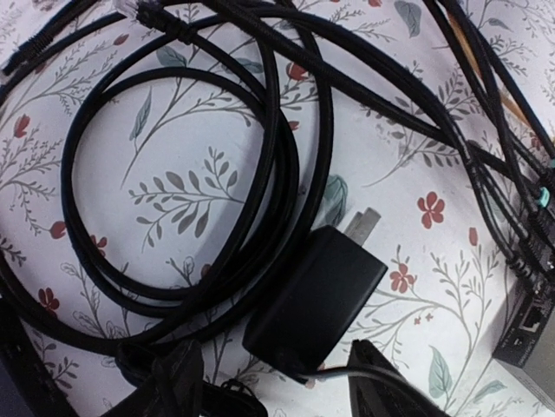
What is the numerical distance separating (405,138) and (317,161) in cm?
4.8

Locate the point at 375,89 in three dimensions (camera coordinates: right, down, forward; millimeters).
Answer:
(50, -58, 136)

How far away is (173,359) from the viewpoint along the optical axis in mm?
76

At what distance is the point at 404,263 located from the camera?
124mm

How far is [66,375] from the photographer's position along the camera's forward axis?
0.11 metres

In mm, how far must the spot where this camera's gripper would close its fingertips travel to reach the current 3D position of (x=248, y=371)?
32

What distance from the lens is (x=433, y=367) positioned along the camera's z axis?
117 millimetres

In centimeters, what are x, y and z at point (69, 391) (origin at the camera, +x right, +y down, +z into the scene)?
(-10.9, 9.9, 10.9)

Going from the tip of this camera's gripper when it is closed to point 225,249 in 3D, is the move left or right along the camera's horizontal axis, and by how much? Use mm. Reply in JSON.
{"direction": "left", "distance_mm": 19}

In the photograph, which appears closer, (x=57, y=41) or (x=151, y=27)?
(x=151, y=27)

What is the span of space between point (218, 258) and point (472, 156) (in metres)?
0.12

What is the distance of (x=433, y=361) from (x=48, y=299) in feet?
0.64

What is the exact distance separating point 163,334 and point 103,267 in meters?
0.04

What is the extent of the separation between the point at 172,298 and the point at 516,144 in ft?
0.64

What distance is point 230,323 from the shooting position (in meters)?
0.12

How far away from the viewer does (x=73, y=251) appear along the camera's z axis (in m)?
0.12

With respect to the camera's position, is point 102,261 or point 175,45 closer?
point 102,261

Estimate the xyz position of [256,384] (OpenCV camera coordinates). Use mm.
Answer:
(-8, 79, 114)

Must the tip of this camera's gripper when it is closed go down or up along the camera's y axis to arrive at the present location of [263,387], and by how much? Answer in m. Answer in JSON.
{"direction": "down", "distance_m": 0.029}

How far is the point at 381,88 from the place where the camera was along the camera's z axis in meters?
0.14

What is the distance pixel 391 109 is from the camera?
114 millimetres

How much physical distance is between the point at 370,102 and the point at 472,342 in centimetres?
13.0

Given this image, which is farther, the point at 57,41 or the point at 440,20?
the point at 57,41

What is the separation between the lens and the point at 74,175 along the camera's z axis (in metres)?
0.12

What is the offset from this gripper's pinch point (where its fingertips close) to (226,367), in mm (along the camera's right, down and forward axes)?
(-22, 20, 22)
